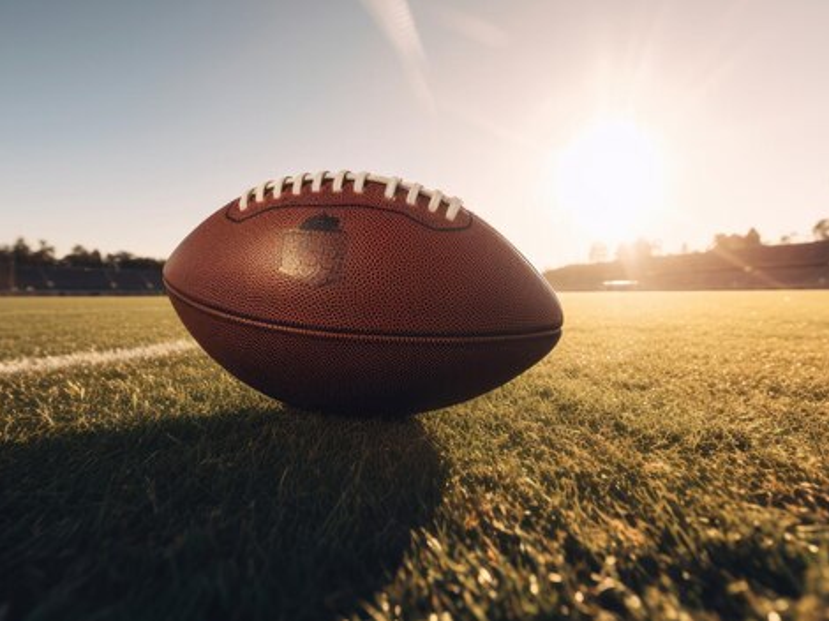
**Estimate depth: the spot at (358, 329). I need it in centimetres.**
39.5

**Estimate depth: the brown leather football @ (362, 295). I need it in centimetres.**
39.9

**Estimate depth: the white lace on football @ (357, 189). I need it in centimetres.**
43.3

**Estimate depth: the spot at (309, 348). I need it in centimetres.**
40.2

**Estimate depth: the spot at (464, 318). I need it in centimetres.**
40.5

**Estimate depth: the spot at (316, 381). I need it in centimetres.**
40.9

